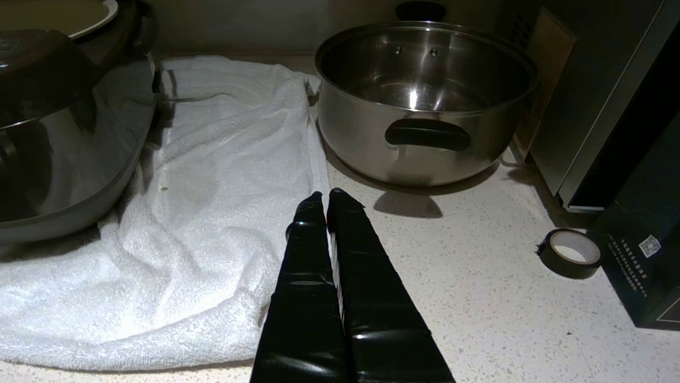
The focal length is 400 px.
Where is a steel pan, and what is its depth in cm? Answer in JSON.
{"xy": [425, 97], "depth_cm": 56.2}
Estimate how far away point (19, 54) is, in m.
0.286
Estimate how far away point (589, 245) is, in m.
0.402
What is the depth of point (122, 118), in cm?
39.9
